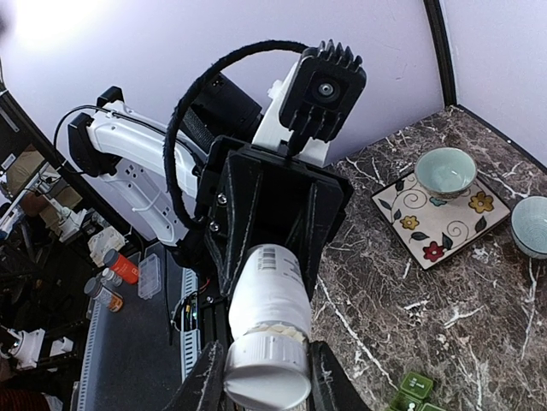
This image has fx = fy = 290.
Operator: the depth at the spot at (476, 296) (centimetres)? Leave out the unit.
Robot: 36
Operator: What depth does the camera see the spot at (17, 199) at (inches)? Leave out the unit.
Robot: 27
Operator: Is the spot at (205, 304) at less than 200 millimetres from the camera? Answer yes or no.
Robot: No
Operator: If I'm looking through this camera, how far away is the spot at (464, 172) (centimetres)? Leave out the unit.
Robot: 45
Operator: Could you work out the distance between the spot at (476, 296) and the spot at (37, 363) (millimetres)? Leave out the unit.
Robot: 1196
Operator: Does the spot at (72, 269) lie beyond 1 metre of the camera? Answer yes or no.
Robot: Yes
